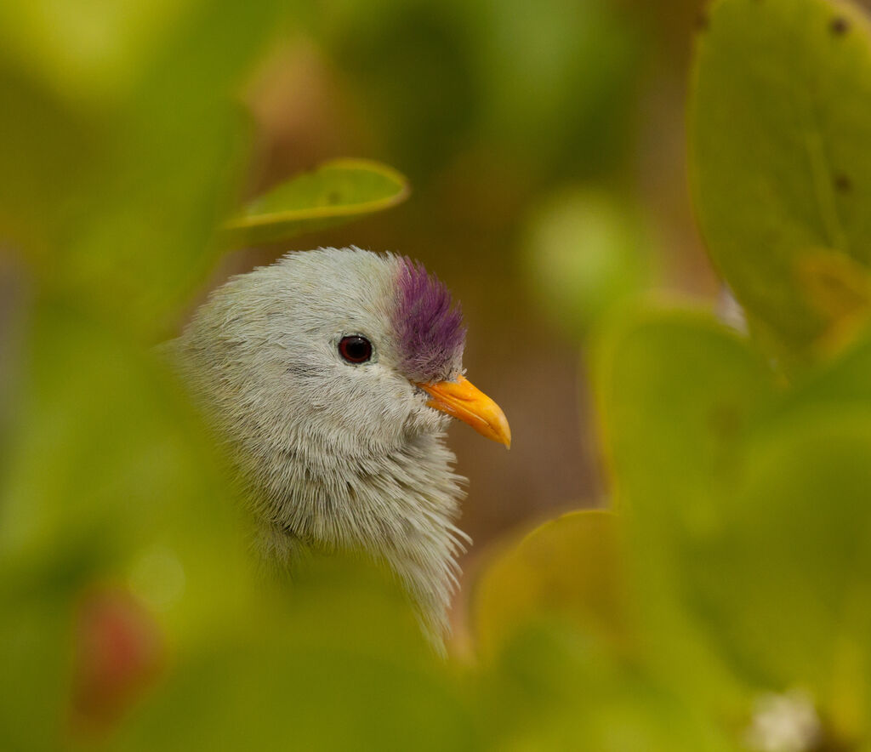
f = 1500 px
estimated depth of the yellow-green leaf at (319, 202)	22.3 cm
